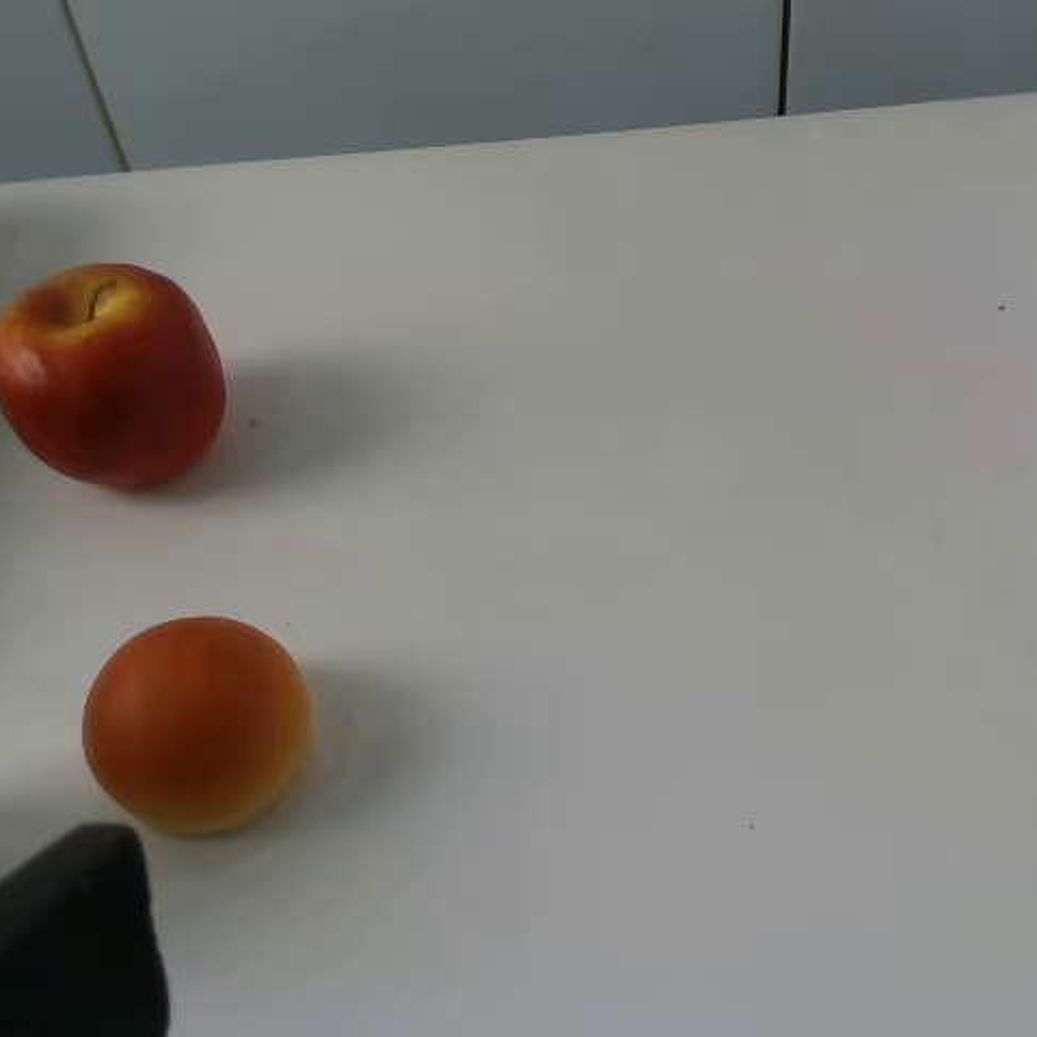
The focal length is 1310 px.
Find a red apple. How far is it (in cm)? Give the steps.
Position in the image: (111, 376)
Edges: (57, 274), (162, 484)
Size in the image = √((162 - 57)² + (484 - 274)²) = 235 px
Physical size ≈ 8.7 cm
Distance from the camera = focal length · physical size / size in the image = 1310 · 8.7 / 235 = 48.5 cm
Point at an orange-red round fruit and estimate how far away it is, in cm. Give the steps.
Position in the image: (195, 722)
Edges: (196, 618), (196, 835)
Size in the image = 835 - 618 = 217 px
Physical size ≈ 6.6 cm
Distance from the camera = focal length · physical size / size in the image = 1310 · 6.6 / 217 = 39.8 cm
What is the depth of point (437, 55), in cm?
76.7
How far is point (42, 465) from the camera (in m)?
0.529
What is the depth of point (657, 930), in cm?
39.2
